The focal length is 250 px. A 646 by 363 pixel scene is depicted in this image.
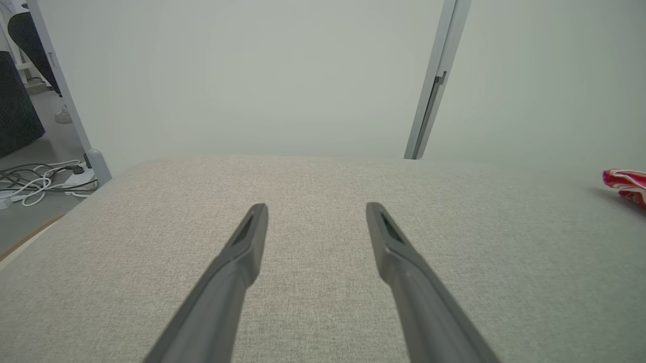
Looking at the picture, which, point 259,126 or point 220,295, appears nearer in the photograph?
point 220,295

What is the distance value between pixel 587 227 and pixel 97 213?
655 mm

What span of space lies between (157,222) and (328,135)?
1.821 ft

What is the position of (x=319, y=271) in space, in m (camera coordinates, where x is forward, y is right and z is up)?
(0.235, -0.004, -0.075)

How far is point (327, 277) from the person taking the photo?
230 mm

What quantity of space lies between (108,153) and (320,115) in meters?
0.669

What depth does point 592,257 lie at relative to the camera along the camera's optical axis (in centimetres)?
27.3

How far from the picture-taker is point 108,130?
0.706 m

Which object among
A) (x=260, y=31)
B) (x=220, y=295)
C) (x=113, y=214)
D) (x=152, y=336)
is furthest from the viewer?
(x=260, y=31)

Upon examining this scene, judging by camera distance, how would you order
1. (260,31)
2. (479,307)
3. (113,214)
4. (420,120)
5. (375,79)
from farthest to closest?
(420,120) > (375,79) > (260,31) > (113,214) > (479,307)

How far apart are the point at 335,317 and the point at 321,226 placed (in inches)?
4.27

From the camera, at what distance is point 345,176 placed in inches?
15.88

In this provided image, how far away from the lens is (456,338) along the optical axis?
54 mm

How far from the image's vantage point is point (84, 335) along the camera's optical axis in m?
0.176

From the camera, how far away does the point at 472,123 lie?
0.763 metres

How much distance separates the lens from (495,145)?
80.8 centimetres

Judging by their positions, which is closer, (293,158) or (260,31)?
(293,158)

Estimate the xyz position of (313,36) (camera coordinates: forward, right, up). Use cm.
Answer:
(61.1, -2.6, 39.5)

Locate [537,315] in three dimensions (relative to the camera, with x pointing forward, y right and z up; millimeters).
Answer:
(212, 191, -110)

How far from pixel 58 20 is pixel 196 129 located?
39.6 cm

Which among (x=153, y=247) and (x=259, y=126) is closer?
(x=153, y=247)

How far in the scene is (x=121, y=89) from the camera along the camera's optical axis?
2.120 feet

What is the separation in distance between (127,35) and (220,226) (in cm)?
64.0
